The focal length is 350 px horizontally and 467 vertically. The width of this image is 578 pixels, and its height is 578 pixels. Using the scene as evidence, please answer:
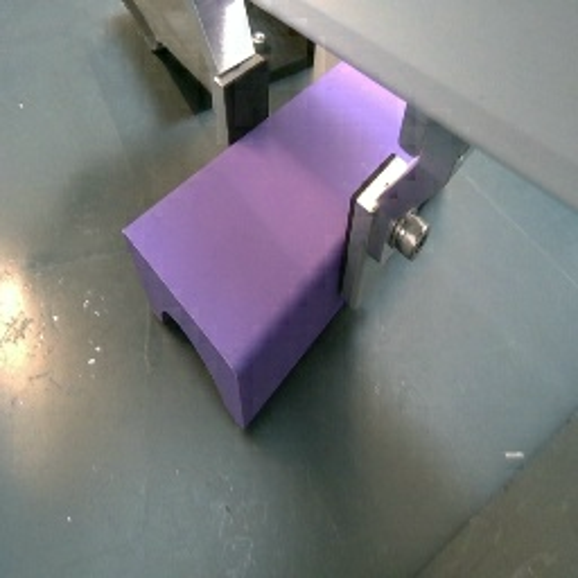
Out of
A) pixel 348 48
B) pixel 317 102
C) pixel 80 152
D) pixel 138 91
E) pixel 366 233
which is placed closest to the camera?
pixel 348 48

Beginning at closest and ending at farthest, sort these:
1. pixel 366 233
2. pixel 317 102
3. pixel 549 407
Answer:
pixel 366 233 < pixel 549 407 < pixel 317 102

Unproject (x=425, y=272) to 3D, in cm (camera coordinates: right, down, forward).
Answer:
(6.7, -0.6, 16.3)

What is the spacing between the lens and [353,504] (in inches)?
4.63

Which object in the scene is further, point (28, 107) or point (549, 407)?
point (28, 107)

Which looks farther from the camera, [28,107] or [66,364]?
[28,107]

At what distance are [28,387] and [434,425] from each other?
0.155 metres

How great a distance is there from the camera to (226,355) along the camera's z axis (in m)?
0.105

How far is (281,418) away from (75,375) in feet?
0.267

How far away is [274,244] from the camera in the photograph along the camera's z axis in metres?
0.124

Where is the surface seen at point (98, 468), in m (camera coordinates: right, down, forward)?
(-0.064, 0.047, 0.121)

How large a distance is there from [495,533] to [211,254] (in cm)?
11.0

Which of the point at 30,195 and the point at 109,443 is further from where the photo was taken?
the point at 30,195

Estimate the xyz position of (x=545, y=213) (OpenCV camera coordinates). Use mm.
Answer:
(138, -30, 182)

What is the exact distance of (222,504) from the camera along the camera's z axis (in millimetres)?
117

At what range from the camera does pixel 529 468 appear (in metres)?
0.116

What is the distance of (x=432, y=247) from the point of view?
0.558 feet

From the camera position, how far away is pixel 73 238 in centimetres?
16.8

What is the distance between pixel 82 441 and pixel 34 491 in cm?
1.7

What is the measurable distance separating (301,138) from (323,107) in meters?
0.022

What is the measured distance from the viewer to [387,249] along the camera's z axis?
118 mm

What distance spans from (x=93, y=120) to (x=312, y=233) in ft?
0.532

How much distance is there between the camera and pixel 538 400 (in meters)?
0.136
